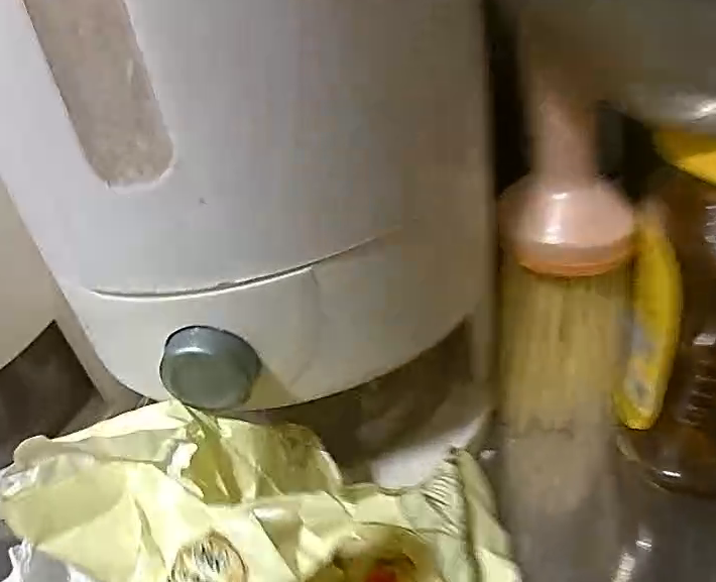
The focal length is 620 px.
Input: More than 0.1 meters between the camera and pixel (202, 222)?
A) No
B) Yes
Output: B
